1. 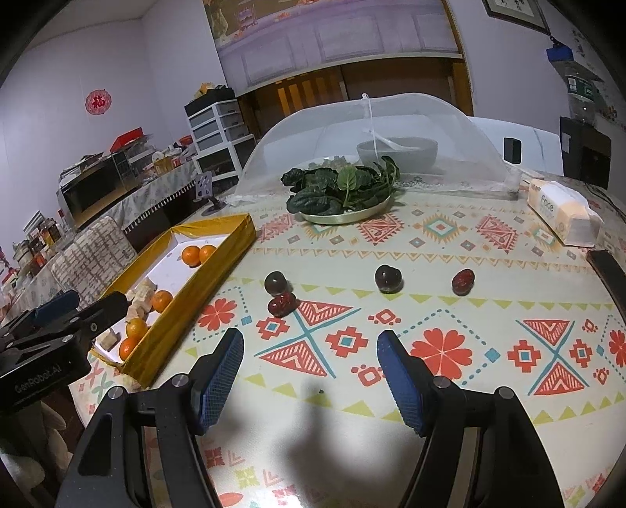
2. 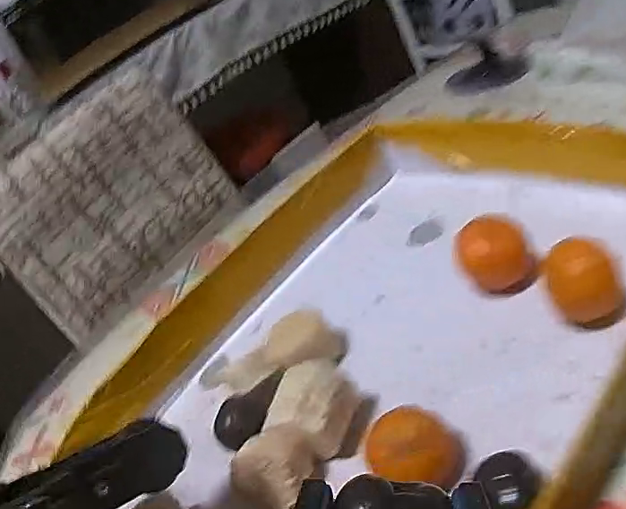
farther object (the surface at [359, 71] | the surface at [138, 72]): the surface at [359, 71]
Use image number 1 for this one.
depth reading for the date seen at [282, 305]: 245 millimetres
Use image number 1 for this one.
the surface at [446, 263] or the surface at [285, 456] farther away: the surface at [446, 263]
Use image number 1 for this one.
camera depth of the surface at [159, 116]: 1540 millimetres
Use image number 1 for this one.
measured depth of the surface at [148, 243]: 1486 millimetres
